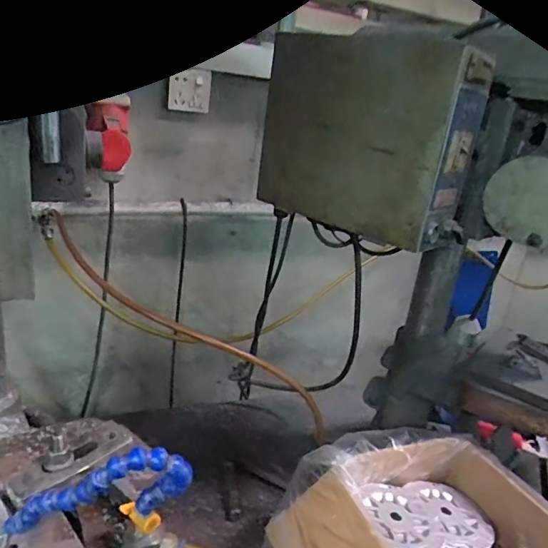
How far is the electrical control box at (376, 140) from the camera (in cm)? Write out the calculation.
Edges: (263, 137), (478, 137)
Physical size ~ 31.3 cm
Size in the image = 478 - 263 = 215 px
Focal length ~ 490 px
Depth = focal length * physical size / size in the image = 490 * 31.3 / 215 = 71.3 cm
